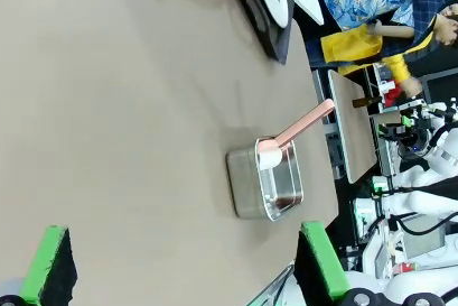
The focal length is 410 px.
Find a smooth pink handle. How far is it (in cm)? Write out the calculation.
Position in the image: (326, 107)
Endpoints: (276, 143), (333, 102)
Apparent span = √((333 - 276)² + (143 - 102)²) = 70 px
Physical span ≈ 10.8 cm
Depth = focal length · physical span / apparent span = 410 · 10.8 / 70 = 63.3 cm
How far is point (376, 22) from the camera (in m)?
1.754
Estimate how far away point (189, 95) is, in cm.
56.2
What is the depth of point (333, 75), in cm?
206.1
